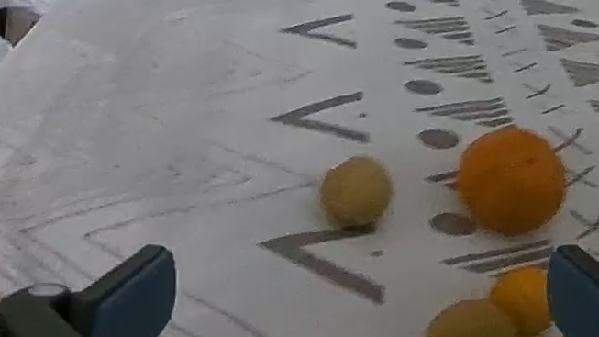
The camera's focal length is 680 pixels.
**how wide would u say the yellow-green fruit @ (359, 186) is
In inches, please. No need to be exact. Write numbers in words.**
one inch

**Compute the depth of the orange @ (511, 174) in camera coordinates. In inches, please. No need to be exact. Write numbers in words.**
ten inches

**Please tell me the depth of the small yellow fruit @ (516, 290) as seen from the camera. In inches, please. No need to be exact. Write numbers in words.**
eight inches

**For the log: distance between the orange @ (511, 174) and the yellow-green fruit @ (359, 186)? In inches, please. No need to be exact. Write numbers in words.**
two inches

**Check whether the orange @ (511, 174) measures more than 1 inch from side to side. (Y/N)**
Y

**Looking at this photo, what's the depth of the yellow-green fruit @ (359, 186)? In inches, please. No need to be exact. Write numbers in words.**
ten inches

